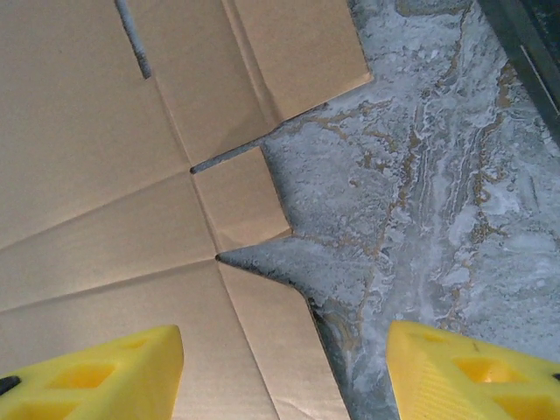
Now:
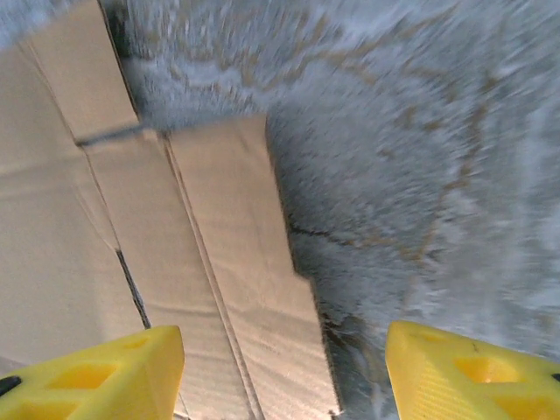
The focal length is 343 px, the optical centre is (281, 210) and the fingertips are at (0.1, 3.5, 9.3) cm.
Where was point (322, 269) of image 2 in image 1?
[310, 264]
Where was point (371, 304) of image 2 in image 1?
[344, 288]
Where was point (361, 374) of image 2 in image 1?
[337, 344]
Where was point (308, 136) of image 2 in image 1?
[303, 170]
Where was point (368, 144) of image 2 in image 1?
[343, 176]
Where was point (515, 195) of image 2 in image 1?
[434, 210]
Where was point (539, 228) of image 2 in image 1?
[448, 231]
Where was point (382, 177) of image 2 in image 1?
[352, 198]
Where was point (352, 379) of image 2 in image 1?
[329, 349]
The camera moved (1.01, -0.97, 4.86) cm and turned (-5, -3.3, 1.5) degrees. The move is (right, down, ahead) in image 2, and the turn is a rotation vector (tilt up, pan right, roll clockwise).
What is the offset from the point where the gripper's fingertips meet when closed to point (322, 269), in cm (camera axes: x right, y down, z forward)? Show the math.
In image 1: (310, 264)
Lens distortion: small
Without the rotation = (310, 264) rotated by (5, 3.3, -1.5) degrees = (331, 233)
Parallax in y = 233 − 269 = -36 px
Pixels from centre = 233 − 210 = 23 px
Depth = (focal length × move down − pixels from centre × move ahead) ÷ parallax = (343 × (-0.97) − 23 × 4.86) ÷ (-36) = (-332.71 − 111.78) ÷ (-36) = -444.49 ÷ (-36) = 12.3 cm
Right of the camera = (x − centre x) × depth ÷ focal length = (322 − 281) × 12.3 ÷ 343 = 1.5 cm
Down from the camera = (y − centre y) × depth ÷ focal length = (269 − 210) × 12.3 ÷ 343 = 2.1 cm
Offset = (right, down, depth) − fingertips = (1.5, 2.1, 12.3) − (0.1, 3.5, 9.3) = (1.4, -1.4, 3.0) cm
Is that point where the fingertips would close? no
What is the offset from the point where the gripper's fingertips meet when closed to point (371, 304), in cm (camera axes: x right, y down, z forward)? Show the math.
In image 1: (344, 288)
Lens distortion: small
Without the rotation = (344, 288) rotated by (5, 3.3, -1.5) degrees = (365, 256)
Parallax in y = 256 − 304 = -48 px
Pixels from centre = 256 − 210 = 46 px
Depth = (focal length × move down − pixels from centre × move ahead) ÷ parallax = (343 × (-0.97) − 46 × 4.86) ÷ (-48) = (-332.71 − 223.56) ÷ (-48) = -556.27 ÷ (-48) = 11.6 cm
Right of the camera = (x − centre x) × depth ÷ focal length = (371 − 281) × 11.6 ÷ 343 = 3.0 cm
Down from the camera = (y − centre y) × depth ÷ focal length = (304 − 210) × 11.6 ÷ 343 = 3.2 cm
Offset = (right, down, depth) − fingertips = (3.0, 3.2, 11.6) − (0.1, 3.5, 9.3) = (2.9, -0.3, 2.3) cm
Is that point where the fingertips would close? no
